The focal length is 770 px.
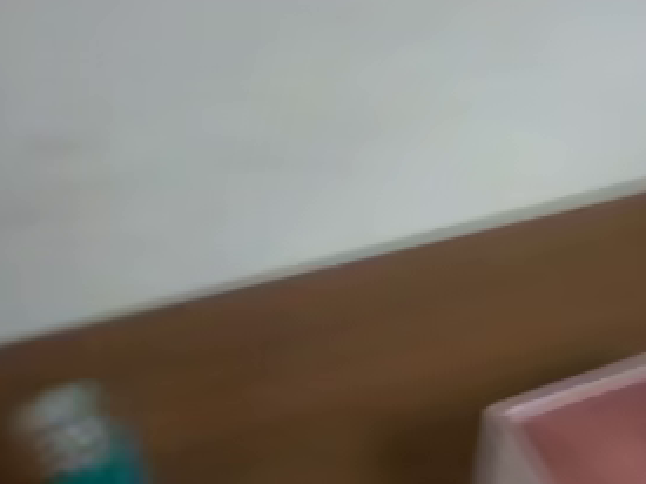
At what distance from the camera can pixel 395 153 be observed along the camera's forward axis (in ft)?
2.119

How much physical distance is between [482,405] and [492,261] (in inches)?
6.35

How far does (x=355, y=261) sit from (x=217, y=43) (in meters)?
0.238

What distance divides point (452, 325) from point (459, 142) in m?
0.155

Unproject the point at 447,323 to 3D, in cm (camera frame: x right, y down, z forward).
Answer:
(10.3, 6.8, 62.5)

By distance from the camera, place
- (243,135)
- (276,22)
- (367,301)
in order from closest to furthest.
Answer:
1. (276,22)
2. (243,135)
3. (367,301)

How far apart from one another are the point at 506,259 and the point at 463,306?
7.2cm

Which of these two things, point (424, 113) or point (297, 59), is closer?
point (297, 59)

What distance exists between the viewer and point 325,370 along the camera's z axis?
0.598 m

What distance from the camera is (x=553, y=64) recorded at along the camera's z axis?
24.66 inches

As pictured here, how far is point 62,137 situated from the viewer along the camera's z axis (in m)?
0.563

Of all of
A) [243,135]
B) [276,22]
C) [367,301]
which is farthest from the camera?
[367,301]

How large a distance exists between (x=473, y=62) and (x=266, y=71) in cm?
16.3

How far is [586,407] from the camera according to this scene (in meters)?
0.466

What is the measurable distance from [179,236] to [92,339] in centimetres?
11.6

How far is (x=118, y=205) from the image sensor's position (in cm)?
61.2

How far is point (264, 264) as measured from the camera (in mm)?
685

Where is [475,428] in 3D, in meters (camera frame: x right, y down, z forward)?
(0.111, 0.136, 0.544)

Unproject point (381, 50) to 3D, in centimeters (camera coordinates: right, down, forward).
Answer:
(4.4, -14.1, 58.1)

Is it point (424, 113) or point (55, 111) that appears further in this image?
point (424, 113)

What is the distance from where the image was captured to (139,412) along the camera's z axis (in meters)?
0.584

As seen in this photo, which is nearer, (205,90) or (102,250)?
(205,90)

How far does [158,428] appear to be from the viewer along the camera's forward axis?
0.571 m
